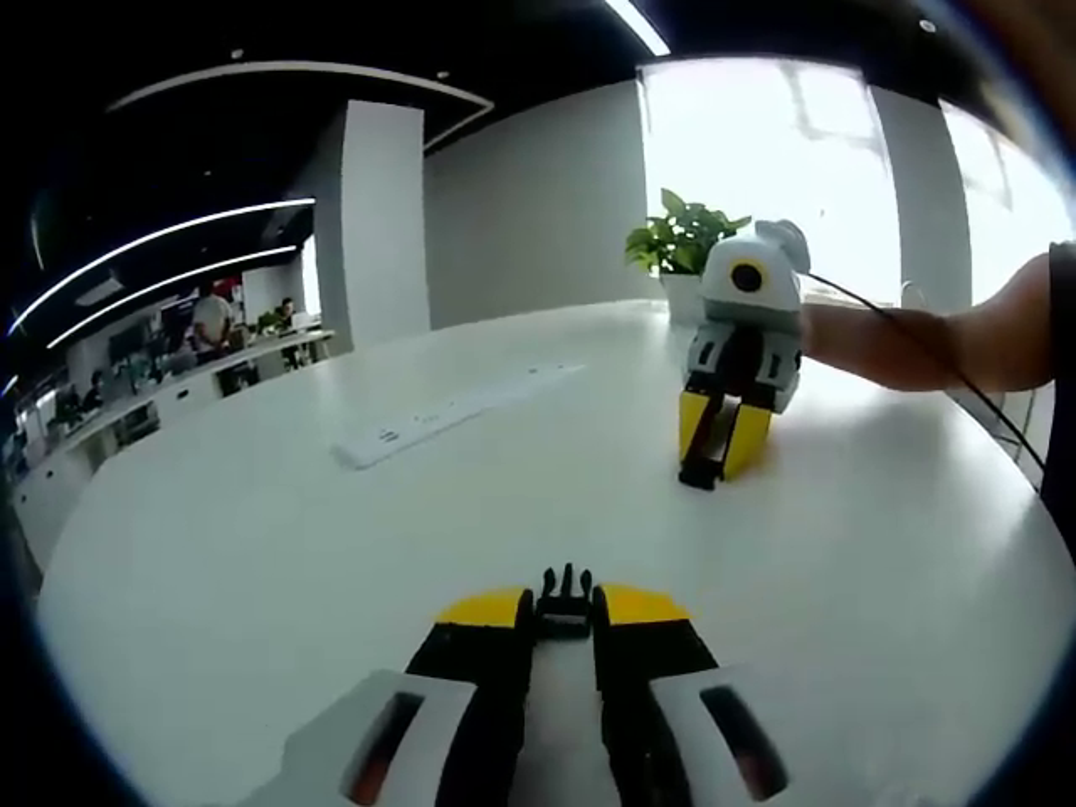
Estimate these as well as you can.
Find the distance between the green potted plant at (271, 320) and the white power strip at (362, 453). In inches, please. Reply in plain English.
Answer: The real-world distance between the green potted plant at (271, 320) and the white power strip at (362, 453) is approximately 192.9 in.
